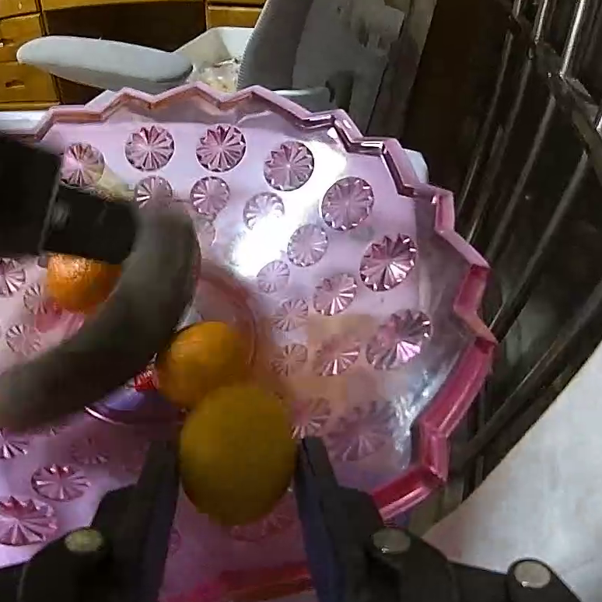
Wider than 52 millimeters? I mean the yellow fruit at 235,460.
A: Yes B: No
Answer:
B
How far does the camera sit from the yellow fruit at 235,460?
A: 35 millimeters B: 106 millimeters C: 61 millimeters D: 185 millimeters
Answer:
B
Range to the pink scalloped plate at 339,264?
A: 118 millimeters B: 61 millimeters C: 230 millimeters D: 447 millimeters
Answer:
C
